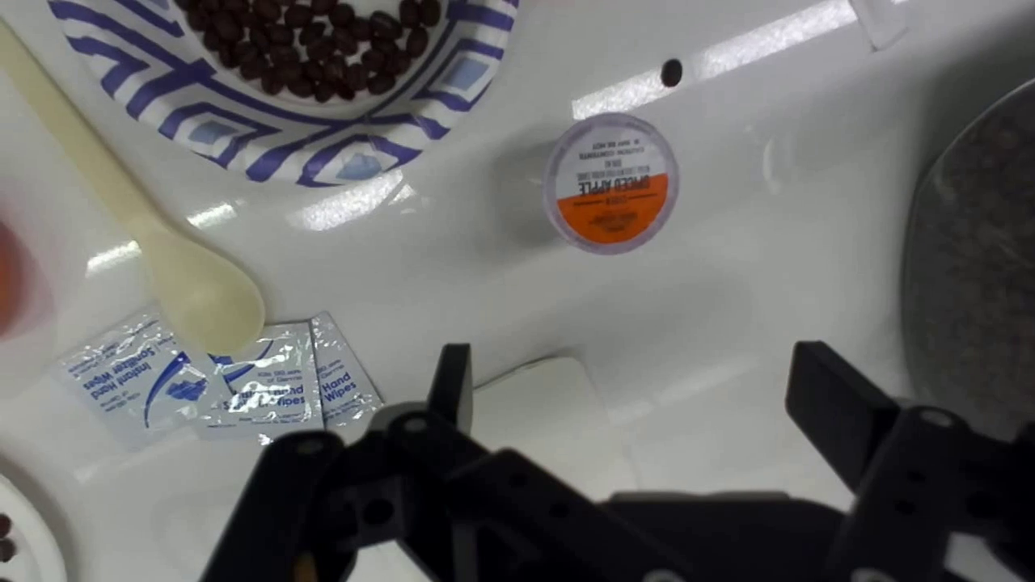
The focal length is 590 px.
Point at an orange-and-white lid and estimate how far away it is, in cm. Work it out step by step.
Location: (612, 172)
Endpoints: (580, 248), (641, 120)
Size in the image = √((641 - 580)² + (248 - 120)²) = 142 px
True size ≈ 4.9 cm
Depth = focal length · true size / size in the image = 590 · 4.9 / 142 = 20.4 cm
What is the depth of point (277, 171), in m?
0.205
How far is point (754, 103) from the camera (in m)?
0.253
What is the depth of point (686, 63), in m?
0.245
